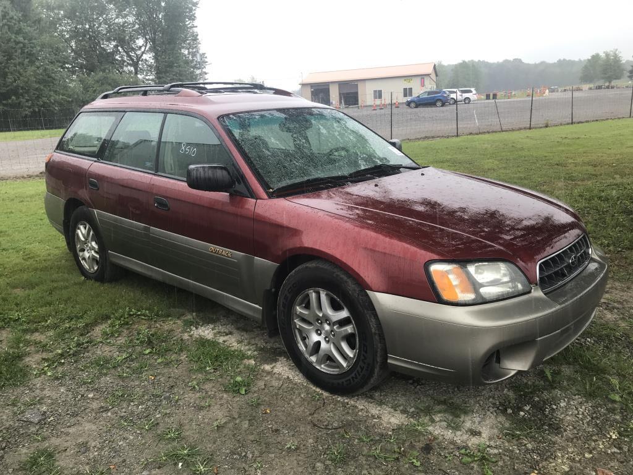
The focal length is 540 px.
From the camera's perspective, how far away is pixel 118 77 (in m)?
44.3

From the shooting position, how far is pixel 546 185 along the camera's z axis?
28.8 feet

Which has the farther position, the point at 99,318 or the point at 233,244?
the point at 99,318

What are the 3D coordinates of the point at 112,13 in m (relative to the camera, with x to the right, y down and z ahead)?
(-18.78, -20.60, 49.19)

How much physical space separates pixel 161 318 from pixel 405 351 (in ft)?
7.87

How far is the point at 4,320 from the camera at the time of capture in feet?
14.7

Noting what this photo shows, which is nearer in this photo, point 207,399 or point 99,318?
point 207,399

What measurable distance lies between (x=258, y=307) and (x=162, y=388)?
0.77 metres

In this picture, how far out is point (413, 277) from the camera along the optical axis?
266 centimetres

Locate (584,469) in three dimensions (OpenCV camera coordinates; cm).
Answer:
(123, 107, 246)

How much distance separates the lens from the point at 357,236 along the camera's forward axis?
2.88 meters

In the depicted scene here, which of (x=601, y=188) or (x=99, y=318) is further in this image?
(x=601, y=188)

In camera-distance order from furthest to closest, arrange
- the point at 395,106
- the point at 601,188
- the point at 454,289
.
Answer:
the point at 395,106, the point at 601,188, the point at 454,289

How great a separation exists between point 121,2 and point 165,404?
176ft

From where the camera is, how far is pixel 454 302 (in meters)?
2.61

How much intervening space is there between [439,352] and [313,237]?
935 millimetres

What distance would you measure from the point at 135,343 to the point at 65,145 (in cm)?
264

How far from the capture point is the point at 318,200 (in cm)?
331

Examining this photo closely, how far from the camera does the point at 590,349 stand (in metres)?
3.54

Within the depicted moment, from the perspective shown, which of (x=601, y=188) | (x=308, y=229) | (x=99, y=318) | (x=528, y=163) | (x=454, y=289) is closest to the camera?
(x=454, y=289)

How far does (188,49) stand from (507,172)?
160ft

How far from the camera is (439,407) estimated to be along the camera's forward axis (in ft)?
9.88

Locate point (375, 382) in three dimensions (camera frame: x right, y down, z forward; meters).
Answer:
(0.33, 0.80, 2.96)
